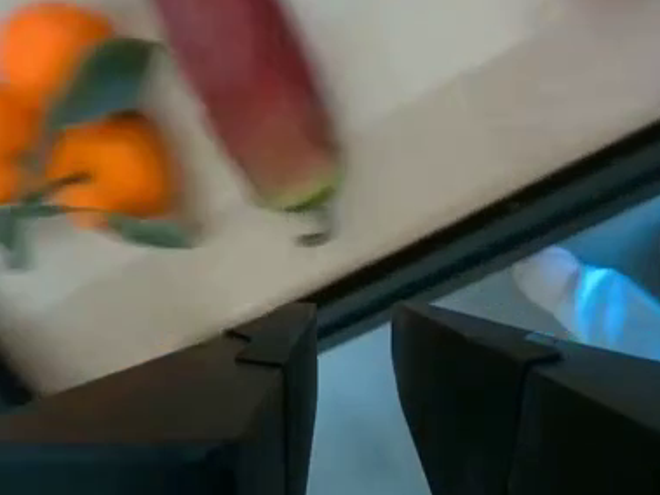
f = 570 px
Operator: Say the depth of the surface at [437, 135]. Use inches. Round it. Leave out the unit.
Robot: 8
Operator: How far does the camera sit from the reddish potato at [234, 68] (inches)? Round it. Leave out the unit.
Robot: 7
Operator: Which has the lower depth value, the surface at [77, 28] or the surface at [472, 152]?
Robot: surface at [77, 28]
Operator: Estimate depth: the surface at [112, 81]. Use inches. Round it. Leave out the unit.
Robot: 7
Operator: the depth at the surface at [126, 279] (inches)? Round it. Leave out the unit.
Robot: 10
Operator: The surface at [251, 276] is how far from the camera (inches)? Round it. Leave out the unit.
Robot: 10
